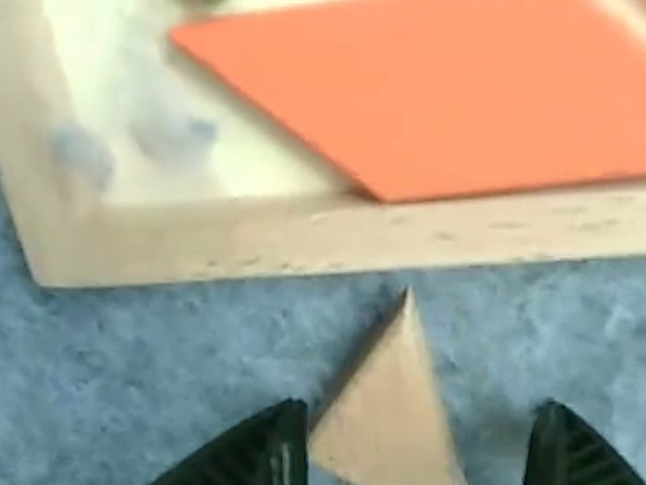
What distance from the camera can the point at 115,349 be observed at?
0.125m

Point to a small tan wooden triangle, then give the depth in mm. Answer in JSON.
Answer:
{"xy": [394, 437], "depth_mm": 118}

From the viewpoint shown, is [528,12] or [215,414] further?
[215,414]

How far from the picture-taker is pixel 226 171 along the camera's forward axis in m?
0.107

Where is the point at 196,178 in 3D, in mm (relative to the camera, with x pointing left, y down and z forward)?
(18, -9, 108)

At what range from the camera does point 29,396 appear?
13.2cm

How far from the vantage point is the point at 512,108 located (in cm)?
9.2

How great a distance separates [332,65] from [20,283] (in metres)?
0.064

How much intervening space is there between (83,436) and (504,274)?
0.260ft

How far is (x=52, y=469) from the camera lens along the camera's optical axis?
13.8 cm

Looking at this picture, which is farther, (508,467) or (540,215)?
(508,467)

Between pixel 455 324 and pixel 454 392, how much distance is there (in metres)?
0.013

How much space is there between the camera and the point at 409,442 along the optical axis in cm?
11.8

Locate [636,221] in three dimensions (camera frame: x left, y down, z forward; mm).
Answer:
(-41, -3, 97)

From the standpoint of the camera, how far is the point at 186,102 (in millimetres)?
104

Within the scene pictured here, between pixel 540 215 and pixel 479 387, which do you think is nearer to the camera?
pixel 540 215

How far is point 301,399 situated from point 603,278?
5.2cm

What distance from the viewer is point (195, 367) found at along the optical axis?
12.5 cm

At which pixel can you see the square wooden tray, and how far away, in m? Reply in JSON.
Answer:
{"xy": [469, 231], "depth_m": 0.100}
